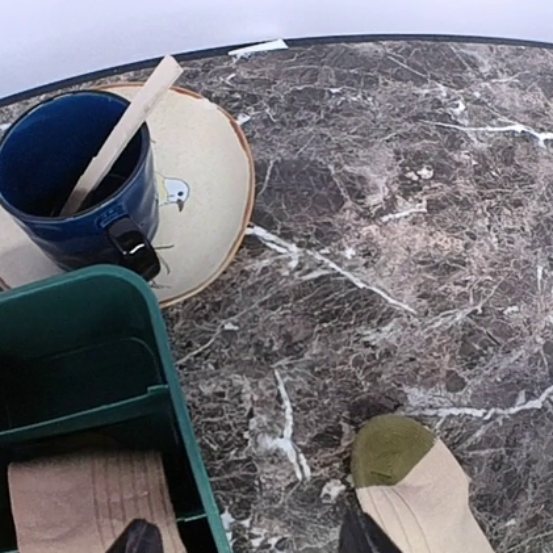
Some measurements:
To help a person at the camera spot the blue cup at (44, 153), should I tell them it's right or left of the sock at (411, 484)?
left

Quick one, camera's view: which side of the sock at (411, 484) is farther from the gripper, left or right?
right

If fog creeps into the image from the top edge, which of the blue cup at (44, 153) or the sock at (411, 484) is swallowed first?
the blue cup

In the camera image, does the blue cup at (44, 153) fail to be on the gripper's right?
yes

